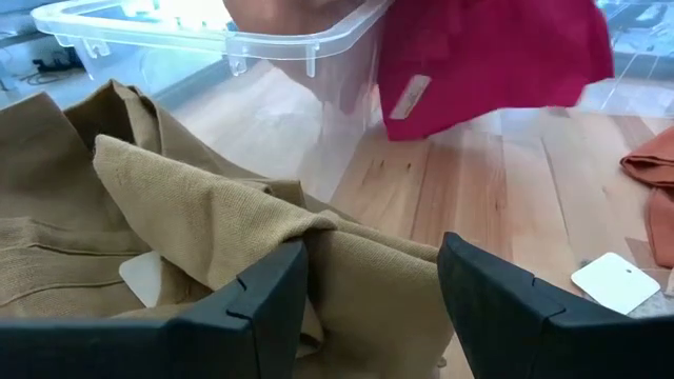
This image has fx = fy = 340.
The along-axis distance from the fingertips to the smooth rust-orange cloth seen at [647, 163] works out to 23 cm.
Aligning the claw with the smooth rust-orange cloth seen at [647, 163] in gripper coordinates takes 30 cm to the right and 3 cm down.
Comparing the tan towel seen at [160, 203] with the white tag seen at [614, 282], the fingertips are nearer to the tan towel.
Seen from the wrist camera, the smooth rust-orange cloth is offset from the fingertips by 30 cm to the right.
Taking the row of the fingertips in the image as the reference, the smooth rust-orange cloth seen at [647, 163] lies above it.
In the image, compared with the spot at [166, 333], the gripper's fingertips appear higher.
